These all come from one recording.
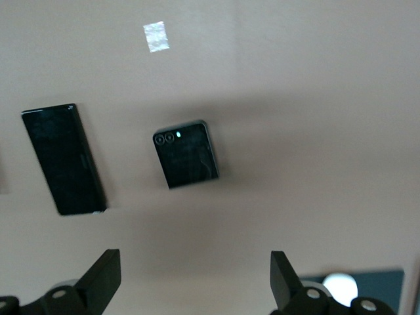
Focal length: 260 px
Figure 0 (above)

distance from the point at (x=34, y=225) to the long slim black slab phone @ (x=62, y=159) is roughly thirteen centimetres
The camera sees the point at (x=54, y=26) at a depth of thirty centimetres.
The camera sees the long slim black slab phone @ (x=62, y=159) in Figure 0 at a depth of thirty-four centimetres.
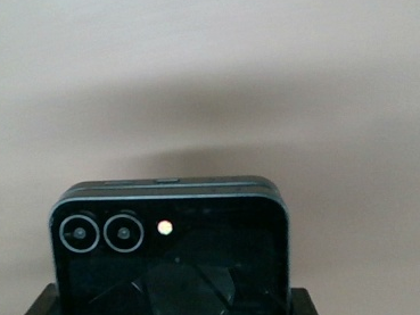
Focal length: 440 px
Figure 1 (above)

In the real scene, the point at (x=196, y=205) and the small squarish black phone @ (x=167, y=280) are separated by three centimetres, point to point.
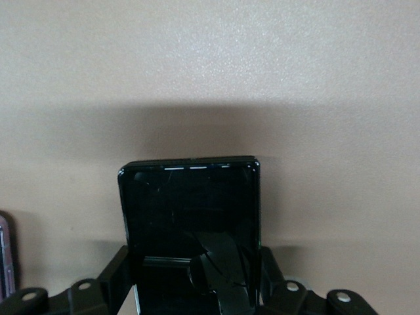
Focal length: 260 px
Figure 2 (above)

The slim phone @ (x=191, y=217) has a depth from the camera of thirteen centimetres.
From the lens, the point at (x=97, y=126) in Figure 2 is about thirteen centimetres away.
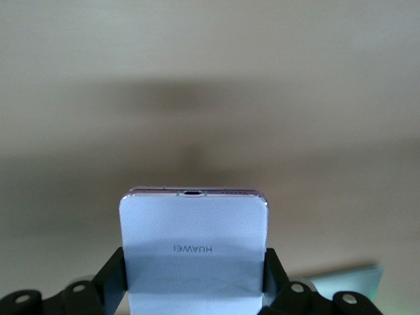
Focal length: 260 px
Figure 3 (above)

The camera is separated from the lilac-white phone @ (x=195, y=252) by thirteen centimetres.
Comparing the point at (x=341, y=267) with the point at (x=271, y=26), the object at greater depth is the point at (x=341, y=267).
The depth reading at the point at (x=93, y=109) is twenty-four centimetres.
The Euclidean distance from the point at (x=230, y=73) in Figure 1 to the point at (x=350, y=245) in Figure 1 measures twelve centimetres.
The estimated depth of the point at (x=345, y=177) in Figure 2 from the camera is thirteen centimetres.
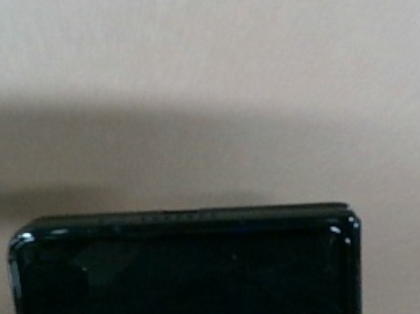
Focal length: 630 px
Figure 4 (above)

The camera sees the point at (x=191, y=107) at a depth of seventeen centimetres.
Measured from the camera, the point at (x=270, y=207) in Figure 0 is thirty-seven centimetres away.
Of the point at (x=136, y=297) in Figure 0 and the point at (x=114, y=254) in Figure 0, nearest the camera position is the point at (x=114, y=254) in Figure 0.
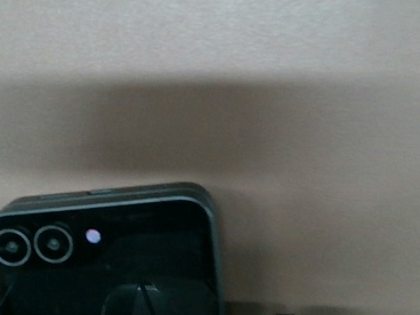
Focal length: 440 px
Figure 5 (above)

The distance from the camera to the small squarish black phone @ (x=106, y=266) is thirteen centimetres.
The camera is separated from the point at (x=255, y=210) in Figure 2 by thirteen centimetres.
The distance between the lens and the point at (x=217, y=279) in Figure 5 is thirteen centimetres.
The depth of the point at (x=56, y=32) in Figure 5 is thirteen centimetres.
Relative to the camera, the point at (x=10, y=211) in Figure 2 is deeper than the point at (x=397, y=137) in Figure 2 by two centimetres.
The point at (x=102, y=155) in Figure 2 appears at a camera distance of thirteen centimetres.
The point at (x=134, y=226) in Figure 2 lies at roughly thirteen centimetres from the camera.
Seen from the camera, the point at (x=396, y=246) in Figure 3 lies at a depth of forty-one centimetres.
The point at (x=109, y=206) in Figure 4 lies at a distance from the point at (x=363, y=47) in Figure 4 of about eight centimetres.
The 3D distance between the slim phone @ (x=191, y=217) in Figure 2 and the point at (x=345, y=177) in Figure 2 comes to eight centimetres.
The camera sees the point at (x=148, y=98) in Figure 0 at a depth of thirty-two centimetres.
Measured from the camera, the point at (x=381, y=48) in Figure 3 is twenty-eight centimetres away.
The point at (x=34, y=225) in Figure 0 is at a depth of thirty-nine centimetres.
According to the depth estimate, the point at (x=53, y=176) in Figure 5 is fourteen centimetres from the camera.
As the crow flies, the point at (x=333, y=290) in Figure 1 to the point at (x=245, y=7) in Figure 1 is seventeen centimetres.
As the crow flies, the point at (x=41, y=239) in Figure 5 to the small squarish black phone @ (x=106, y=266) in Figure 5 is two centimetres.
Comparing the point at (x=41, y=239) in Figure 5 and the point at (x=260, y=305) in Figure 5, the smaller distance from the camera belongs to the point at (x=41, y=239) in Figure 5.
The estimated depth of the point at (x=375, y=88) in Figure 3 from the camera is thirty centimetres.
